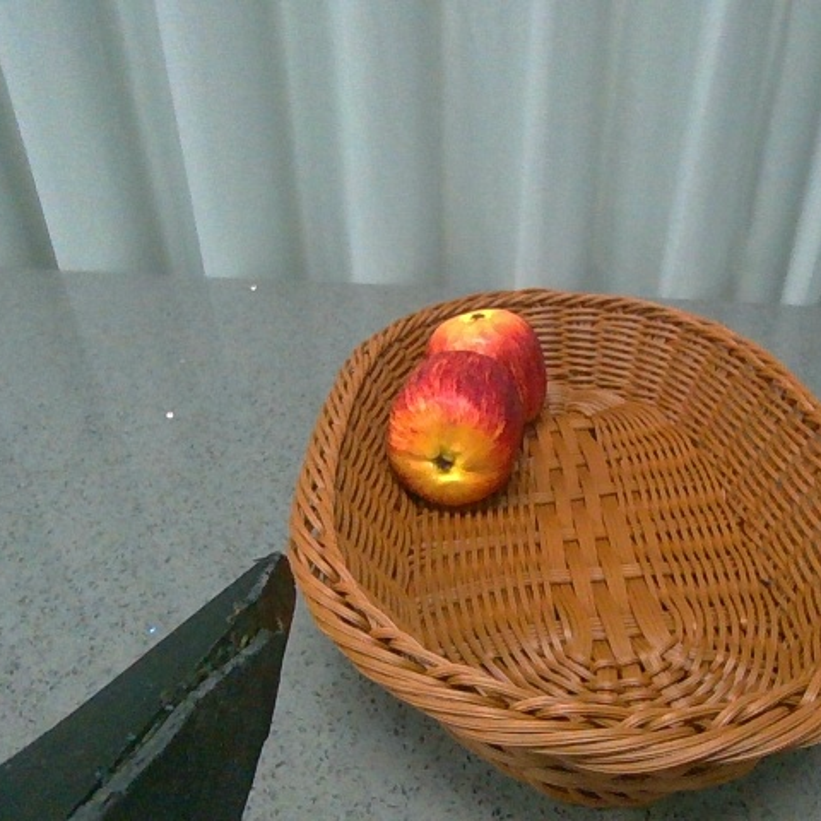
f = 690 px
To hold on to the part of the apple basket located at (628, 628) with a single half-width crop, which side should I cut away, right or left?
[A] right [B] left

[B] left

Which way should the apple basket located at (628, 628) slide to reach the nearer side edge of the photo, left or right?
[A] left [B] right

[B] right

